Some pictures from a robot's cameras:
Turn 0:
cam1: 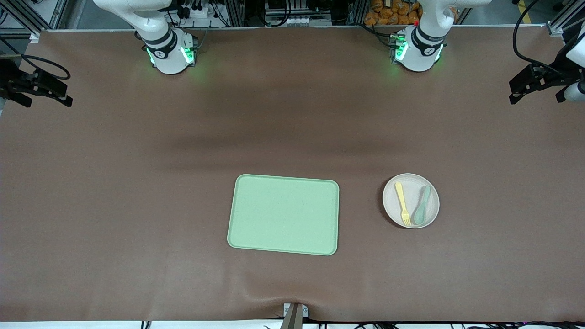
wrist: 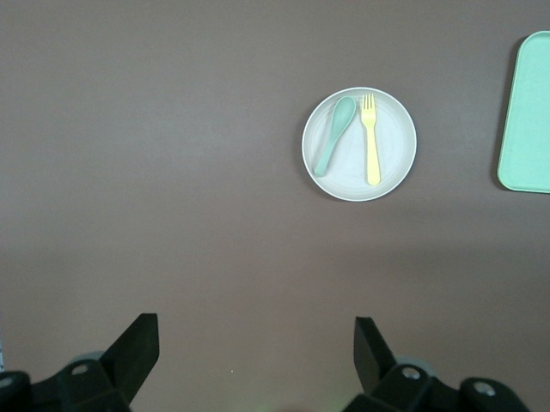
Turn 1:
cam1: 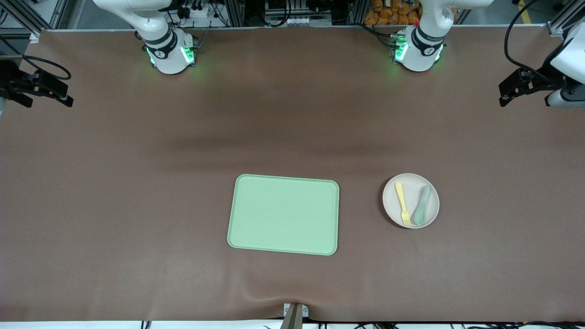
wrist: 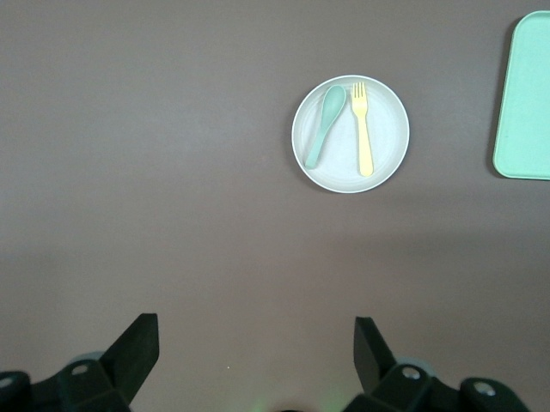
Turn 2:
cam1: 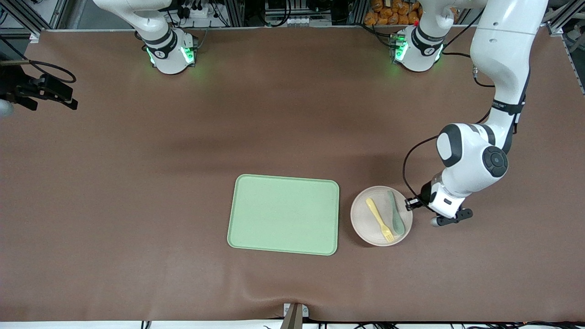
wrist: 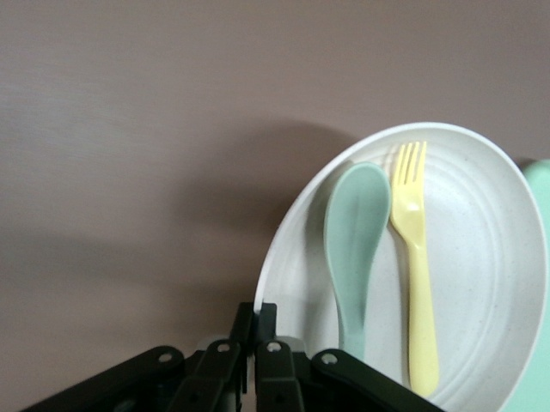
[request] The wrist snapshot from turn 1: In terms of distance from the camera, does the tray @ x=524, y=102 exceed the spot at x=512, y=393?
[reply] Yes
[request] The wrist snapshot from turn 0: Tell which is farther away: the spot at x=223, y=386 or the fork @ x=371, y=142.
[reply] It would be the spot at x=223, y=386.
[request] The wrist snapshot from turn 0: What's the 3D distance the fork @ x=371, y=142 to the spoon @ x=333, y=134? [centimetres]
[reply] Looks like 7.1 cm.
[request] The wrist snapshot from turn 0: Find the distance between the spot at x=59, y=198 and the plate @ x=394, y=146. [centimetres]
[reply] approx 66.4 cm
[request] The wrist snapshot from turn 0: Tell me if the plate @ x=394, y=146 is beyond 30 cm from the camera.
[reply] Yes
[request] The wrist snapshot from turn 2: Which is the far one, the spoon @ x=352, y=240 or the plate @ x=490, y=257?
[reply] The plate, it's more distant.
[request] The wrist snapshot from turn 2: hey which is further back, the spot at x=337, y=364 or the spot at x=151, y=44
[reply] The spot at x=151, y=44 is further.
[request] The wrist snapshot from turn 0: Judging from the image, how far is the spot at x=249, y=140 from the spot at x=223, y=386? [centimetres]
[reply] Estimated: 50.9 cm.
